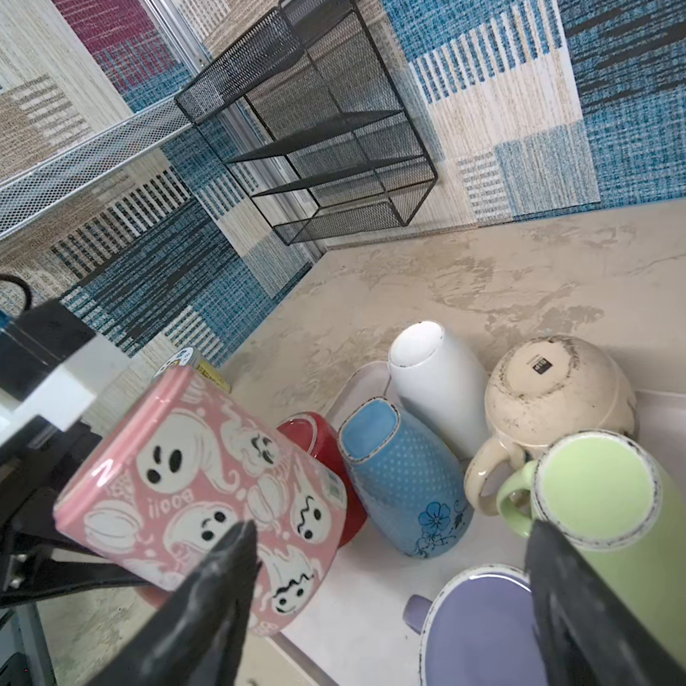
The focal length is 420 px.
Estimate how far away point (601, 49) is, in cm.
47.7
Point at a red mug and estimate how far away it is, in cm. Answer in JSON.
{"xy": [307, 429], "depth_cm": 37.6}
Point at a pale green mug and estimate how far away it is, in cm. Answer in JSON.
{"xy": [599, 486], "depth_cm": 20.0}
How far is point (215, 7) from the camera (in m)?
0.715
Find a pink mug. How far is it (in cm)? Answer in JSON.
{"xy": [191, 468], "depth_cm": 18.4}
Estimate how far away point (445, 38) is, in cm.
56.1
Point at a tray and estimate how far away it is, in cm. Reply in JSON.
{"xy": [348, 641], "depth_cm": 30.9}
